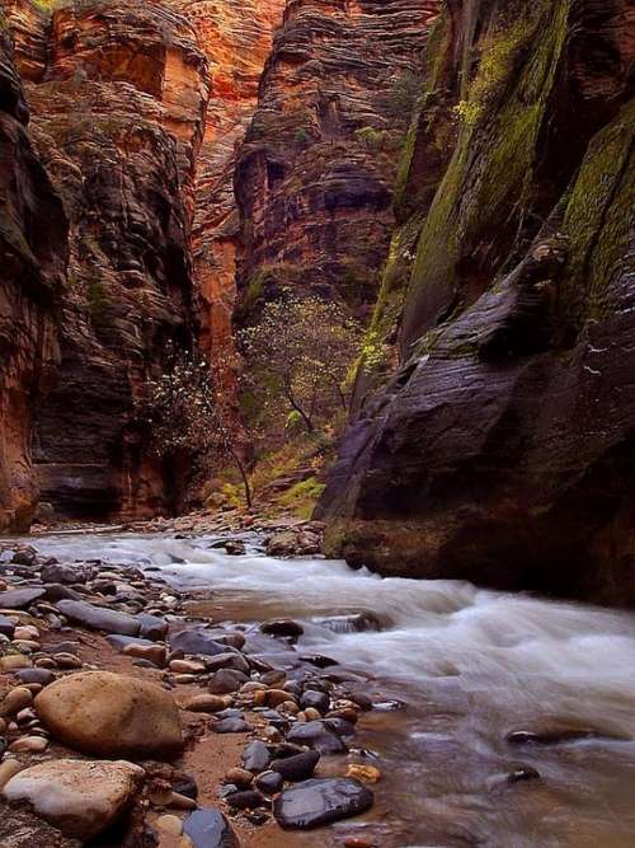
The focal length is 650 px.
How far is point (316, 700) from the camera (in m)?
3.764
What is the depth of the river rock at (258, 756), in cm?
294.3
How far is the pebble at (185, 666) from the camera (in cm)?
415.6
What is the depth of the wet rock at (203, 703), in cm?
356.1
